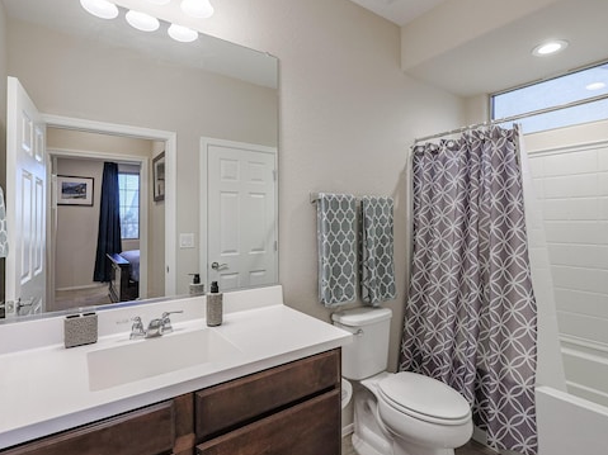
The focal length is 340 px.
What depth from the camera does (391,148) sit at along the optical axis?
86.3 inches

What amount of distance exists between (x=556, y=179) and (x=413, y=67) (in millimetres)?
1230

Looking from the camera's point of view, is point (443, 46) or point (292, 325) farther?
point (443, 46)

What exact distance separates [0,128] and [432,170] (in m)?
2.08

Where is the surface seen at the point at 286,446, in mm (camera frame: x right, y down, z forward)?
(-54, 691, 1090)

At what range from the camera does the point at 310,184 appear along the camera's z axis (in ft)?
5.98

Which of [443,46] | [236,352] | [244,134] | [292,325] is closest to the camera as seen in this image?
[236,352]

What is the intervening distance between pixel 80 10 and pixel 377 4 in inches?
61.8

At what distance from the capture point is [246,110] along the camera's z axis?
164 centimetres

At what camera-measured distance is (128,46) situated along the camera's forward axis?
1334 millimetres

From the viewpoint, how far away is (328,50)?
1.88 meters

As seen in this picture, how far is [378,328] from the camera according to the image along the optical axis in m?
1.90

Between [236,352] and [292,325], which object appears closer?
[236,352]

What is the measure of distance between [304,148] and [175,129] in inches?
25.4

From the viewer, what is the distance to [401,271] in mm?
2254

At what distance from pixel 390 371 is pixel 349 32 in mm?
2148

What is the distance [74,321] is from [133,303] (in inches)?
8.2

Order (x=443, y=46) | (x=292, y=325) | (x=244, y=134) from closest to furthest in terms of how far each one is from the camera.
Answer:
(x=292, y=325) < (x=244, y=134) < (x=443, y=46)

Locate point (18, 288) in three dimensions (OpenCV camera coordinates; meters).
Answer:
(-0.95, 0.20, 1.16)

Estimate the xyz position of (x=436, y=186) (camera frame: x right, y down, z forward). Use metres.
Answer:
(0.83, -0.26, 2.09)

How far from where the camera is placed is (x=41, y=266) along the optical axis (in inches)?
47.9

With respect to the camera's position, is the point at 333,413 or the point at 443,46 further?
the point at 443,46

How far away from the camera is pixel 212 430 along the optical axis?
3.15 feet
